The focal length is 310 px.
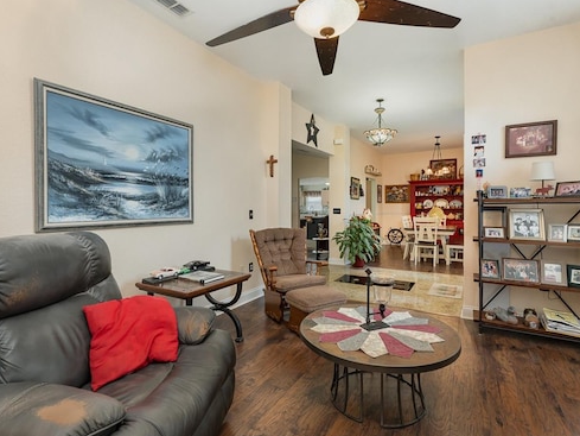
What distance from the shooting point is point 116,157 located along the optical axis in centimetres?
257

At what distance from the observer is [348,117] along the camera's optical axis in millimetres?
5943

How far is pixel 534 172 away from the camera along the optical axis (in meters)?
2.87

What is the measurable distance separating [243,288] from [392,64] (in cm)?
334

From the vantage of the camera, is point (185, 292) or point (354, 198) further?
point (354, 198)

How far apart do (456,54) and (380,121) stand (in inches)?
92.2

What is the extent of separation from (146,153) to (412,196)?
783 centimetres

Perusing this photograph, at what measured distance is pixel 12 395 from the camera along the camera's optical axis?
3.61 ft

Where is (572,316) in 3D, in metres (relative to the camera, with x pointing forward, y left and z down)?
(2.89, -2.65, 0.92)

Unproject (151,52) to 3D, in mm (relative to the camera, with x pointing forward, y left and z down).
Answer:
(2844, 1257, -1501)

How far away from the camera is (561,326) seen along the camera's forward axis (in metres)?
2.78

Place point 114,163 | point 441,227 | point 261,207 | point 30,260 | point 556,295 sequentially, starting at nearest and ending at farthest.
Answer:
1. point 30,260
2. point 114,163
3. point 556,295
4. point 261,207
5. point 441,227

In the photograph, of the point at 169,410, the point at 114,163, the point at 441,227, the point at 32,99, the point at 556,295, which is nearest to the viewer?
the point at 169,410

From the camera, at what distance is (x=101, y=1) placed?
8.06 feet

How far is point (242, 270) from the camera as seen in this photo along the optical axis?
4098 mm

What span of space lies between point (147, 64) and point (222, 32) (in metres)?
0.80

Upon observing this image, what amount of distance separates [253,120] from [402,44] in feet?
6.54

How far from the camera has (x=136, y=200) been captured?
2743mm

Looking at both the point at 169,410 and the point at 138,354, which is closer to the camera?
the point at 169,410

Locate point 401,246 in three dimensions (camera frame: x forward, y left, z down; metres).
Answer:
(9.02, -3.25, 0.82)

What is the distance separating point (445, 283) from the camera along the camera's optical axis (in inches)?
194

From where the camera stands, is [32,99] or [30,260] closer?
[30,260]

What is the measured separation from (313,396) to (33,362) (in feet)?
5.02
